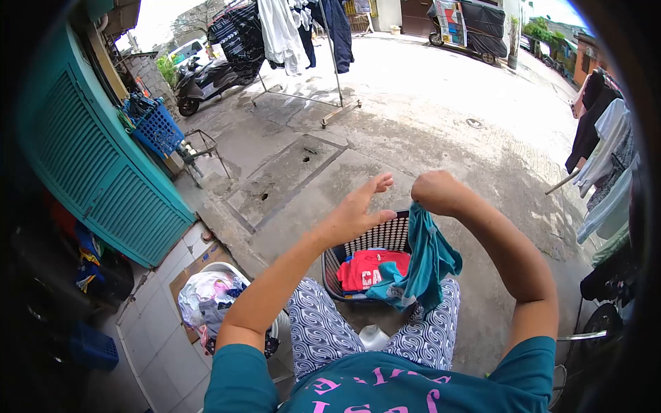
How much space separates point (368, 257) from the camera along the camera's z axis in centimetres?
93.5

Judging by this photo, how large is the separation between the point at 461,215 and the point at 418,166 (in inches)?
54.86

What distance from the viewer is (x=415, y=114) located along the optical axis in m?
1.952

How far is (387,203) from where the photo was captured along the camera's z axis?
4.384ft

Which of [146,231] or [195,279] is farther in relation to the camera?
[146,231]

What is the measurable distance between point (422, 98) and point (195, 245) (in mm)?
2740

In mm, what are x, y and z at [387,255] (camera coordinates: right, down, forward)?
(271, 231, 966)

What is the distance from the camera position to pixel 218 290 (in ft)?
2.290

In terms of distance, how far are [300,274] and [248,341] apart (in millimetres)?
128

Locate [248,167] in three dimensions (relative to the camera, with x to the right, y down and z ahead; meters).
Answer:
(-0.712, -0.348, 1.750)

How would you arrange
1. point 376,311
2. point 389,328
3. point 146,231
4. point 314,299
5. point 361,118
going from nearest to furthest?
1. point 314,299
2. point 389,328
3. point 376,311
4. point 146,231
5. point 361,118

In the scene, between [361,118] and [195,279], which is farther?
[361,118]

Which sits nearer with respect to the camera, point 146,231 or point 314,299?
point 314,299

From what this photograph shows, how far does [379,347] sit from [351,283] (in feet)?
1.280

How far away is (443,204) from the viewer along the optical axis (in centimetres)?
25.9

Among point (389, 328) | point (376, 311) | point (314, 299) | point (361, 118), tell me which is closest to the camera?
point (314, 299)

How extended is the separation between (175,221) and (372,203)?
4.643ft

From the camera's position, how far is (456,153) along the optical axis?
1550mm

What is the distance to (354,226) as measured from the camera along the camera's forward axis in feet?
0.977

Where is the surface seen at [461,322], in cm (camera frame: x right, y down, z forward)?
(65.1, 55.8, 78.0)

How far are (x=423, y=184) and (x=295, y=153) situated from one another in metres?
1.585

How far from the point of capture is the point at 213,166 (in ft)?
5.956

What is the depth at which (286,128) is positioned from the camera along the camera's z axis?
2.118m
